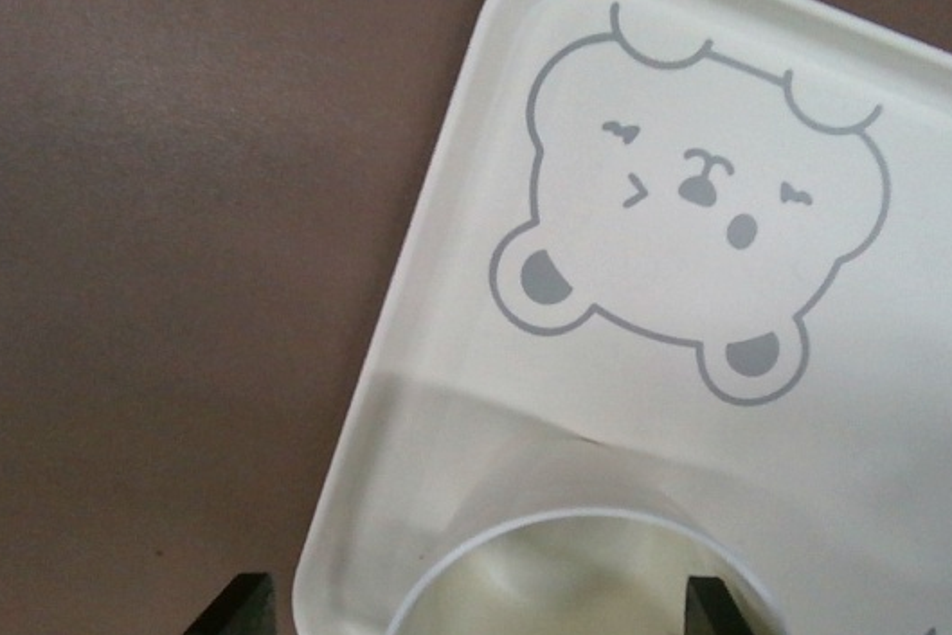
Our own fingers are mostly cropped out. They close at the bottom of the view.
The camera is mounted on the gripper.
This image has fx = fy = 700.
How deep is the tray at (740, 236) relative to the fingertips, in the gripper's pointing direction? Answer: roughly 3.7 centimeters
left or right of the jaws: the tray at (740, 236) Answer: right
